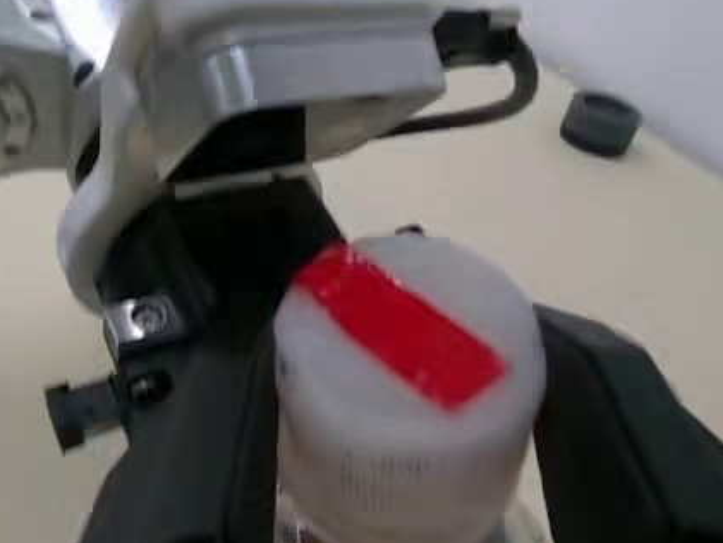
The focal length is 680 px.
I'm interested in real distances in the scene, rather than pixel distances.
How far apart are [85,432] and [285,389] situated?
2.72 inches

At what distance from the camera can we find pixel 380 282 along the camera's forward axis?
93 millimetres

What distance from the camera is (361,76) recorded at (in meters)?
0.099

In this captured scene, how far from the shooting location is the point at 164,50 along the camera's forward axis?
9.7 cm

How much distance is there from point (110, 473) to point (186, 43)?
5.8 centimetres

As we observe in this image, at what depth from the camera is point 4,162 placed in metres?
0.194

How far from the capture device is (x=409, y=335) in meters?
0.088

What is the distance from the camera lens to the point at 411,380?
0.085m

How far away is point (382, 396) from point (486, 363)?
1.4 centimetres

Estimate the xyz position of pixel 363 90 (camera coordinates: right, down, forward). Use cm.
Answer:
(0.0, -2.7, 9.9)

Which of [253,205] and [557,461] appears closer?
[557,461]

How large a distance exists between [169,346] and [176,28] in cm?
6.5

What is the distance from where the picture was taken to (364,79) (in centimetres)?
9.9

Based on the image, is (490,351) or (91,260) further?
(91,260)

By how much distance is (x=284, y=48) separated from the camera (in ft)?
0.307

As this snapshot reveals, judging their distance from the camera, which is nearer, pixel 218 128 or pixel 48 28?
pixel 218 128

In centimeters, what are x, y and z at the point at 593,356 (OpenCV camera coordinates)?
(2.5, 0.9, 7.4)

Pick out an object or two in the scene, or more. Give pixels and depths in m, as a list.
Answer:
- white-pink cap (411, 351): 0.086 m
